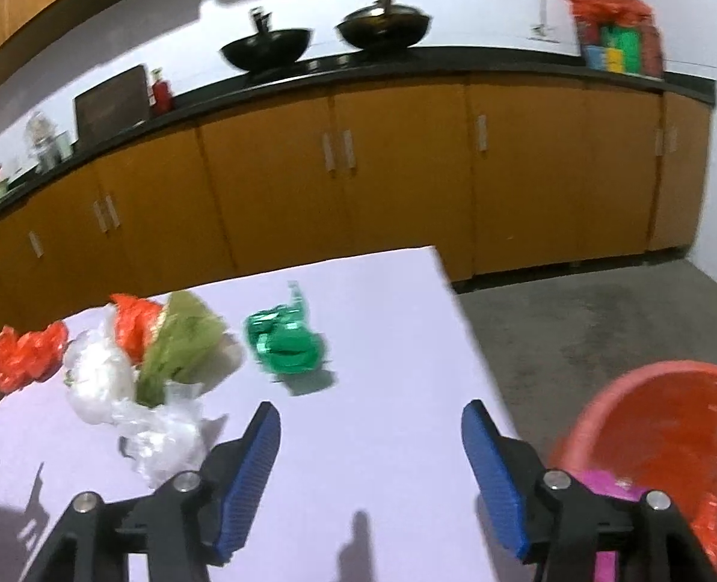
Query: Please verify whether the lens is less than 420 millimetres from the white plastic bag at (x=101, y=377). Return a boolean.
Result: True
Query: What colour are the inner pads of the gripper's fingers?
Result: The inner pads are blue.
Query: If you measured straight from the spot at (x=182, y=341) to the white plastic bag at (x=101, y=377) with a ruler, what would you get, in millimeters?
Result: 73
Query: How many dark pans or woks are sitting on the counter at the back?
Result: Two
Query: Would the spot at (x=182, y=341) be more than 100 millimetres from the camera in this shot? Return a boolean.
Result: True
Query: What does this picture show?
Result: A two-fingered gripper is held over a pale table with several crumpled plastic bags on it, in a kitchen with wooden cabinets and a dark countertop behind.
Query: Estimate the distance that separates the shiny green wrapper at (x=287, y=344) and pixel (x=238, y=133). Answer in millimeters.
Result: 861
